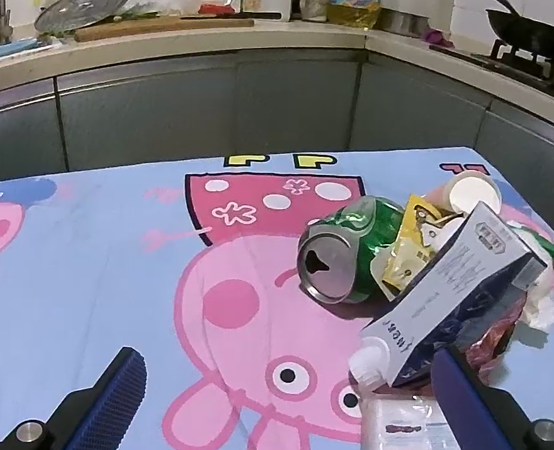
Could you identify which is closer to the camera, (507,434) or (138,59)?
(507,434)

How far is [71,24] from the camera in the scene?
0.768 m

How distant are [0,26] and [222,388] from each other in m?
1.044

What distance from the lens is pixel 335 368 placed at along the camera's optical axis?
0.250 metres

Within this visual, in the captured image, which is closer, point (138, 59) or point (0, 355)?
point (0, 355)

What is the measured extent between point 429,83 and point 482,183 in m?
0.623

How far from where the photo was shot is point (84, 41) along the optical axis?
61.9 cm

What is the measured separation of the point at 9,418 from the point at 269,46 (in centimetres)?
81.0

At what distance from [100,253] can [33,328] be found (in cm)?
9.7

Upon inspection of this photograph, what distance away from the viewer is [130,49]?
62.2cm

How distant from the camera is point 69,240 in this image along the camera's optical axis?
0.335 m

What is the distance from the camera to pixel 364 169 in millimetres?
485

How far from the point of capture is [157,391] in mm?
224

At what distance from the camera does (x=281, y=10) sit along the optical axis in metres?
0.958

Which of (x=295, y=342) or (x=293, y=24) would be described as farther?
(x=293, y=24)

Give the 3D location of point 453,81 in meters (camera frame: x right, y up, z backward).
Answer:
(0.398, 0.331, -0.768)

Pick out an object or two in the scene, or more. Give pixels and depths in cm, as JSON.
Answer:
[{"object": "crushed green can", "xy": [344, 247], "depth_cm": 27.3}, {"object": "dark blue carton", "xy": [456, 296], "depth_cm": 19.2}]

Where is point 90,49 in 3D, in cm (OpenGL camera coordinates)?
(-33.1, 31.4, -57.5)
